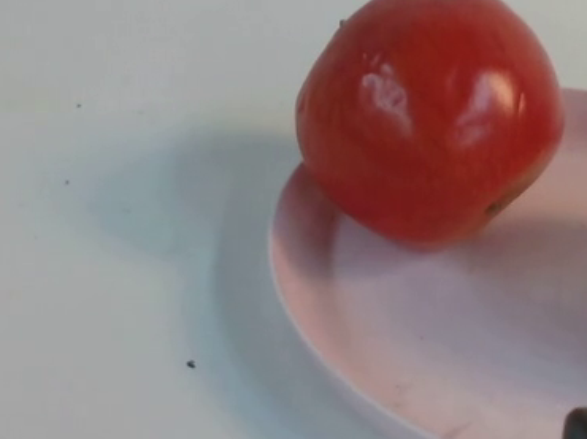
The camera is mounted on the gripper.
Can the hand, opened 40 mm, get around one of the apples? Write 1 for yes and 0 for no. 0
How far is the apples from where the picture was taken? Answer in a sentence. The apples sit about 274 mm away.
